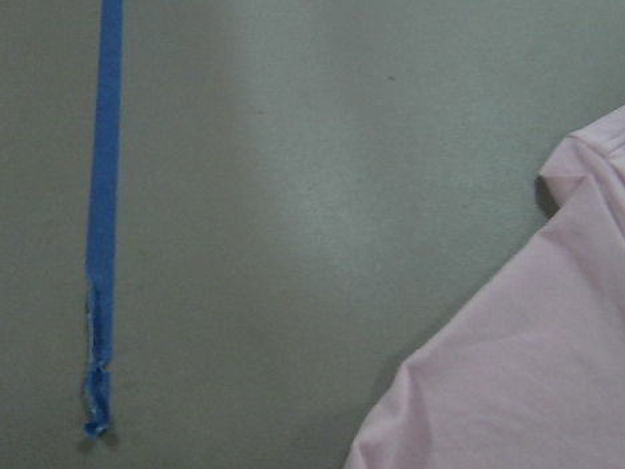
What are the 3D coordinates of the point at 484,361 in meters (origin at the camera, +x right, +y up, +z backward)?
(0.058, -0.043, -0.208)

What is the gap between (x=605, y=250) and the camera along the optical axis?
231 mm

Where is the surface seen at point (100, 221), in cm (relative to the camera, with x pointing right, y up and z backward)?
(-7.7, 0.5, -23.0)

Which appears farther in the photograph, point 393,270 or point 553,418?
point 393,270

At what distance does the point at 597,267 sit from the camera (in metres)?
0.23

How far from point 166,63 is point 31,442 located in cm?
15.9

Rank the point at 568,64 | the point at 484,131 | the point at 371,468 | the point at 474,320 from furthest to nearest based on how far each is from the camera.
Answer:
the point at 568,64
the point at 484,131
the point at 474,320
the point at 371,468

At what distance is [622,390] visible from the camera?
20.5cm

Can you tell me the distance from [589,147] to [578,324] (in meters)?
0.08

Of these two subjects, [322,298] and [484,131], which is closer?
[322,298]

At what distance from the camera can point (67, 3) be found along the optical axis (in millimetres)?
286

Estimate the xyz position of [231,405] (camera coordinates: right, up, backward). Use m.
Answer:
(-0.025, -0.054, -0.199)

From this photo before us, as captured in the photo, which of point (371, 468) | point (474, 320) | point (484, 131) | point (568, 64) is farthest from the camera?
point (568, 64)

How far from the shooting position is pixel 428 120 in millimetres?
261

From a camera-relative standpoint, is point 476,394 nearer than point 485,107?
Yes

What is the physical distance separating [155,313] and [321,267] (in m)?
0.06

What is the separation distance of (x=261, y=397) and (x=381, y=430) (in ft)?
0.13

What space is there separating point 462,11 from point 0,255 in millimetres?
228

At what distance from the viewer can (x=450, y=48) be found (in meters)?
0.28

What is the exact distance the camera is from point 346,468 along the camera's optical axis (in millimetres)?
187

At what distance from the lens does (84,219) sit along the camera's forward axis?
9.05 inches

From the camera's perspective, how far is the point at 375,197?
9.46 inches

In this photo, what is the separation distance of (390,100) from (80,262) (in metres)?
0.14
